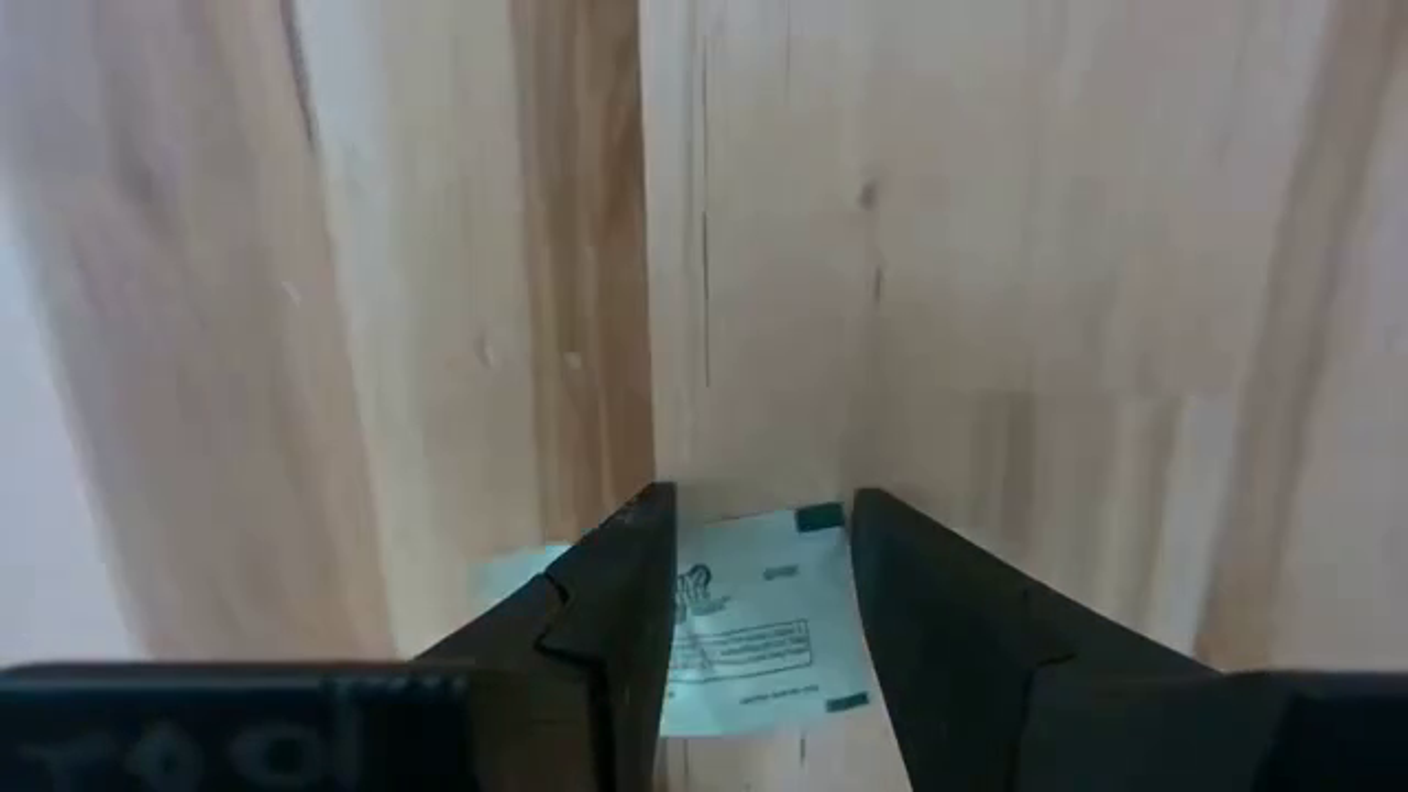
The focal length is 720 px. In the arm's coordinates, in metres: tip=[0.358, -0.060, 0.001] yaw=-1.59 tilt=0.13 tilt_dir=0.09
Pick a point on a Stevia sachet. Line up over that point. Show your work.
Stevia sachet: pixel (749, 645)
Going straight down, the gripper lands at: (771, 507)
Error right in the picture ≈ -0.005 m
Error up in the picture ≈ -0.025 m
Picture right, in the arm's axes = (cos(yaw), sin(yaw)) = (cos(-1.59), sin(-1.59)) = (-0.019, -1.000)
Picture up, in the arm's axes = (-sin(yaw), cos(yaw)) = (1.000, -0.019)
Move = error right × picture right + error up × picture up = -0.005 × (-0.019, -1.000) + (-0.025) × (1.000, -0.019) = (-0.025, 0.005) m
Target = tip + move = (0.358, -0.060) + (-0.025, 0.005) = (0.333, -0.055) m
Distance to move = √((-0.025)² + 0.005²) = 0.025 m
Already lined up (within 0.02 m)? 0.025 ≥ 0.02, so no
